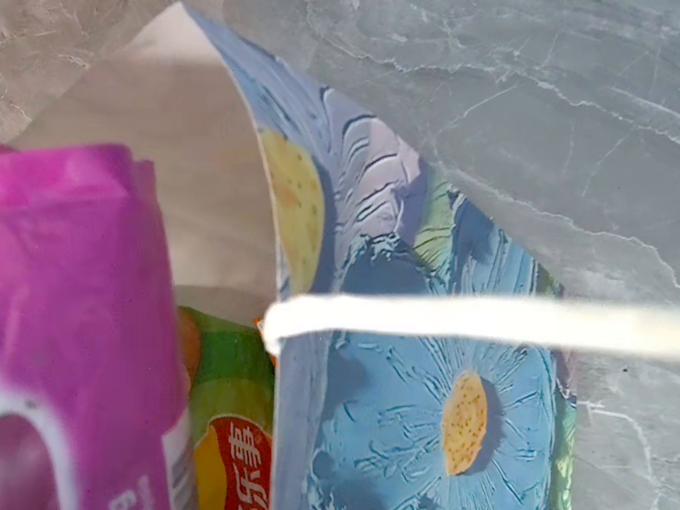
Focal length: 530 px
Measure the straight-line distance from pixel (658, 234) to pixel (596, 208). In inches, please. Tell me briefly.

Pixel (658, 234) and pixel (596, 208) sit about 1.5 inches from each other.

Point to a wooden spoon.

I can't spot any wooden spoon.

What's the camera depth reading for the paper bag seen at (417, 469) in inches? Use a full sentence.

The z-distance from the camera to the paper bag seen at (417, 469) is 6.0 inches.

